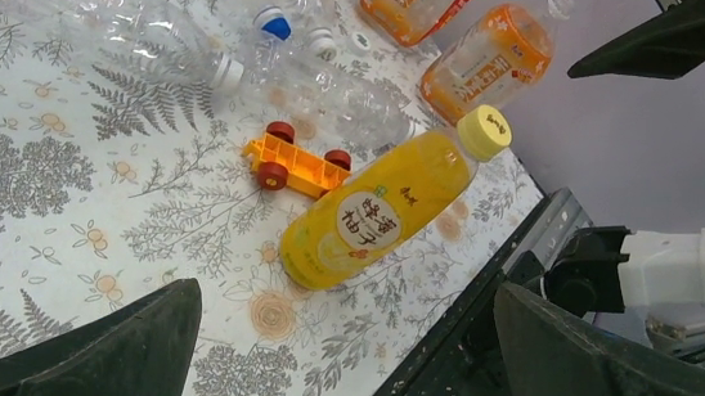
**Question:** Putting the yellow bottle at (384, 205) into the spot the white cap at (229, 72) currently occupies means moving it which way in the image, left or right?
**Answer:** Left.

**Question:** If the yellow bottle at (384, 205) tows the white cap at (229, 72) behind it, which way is the pair heading in the image, right or left?
**Answer:** Right.

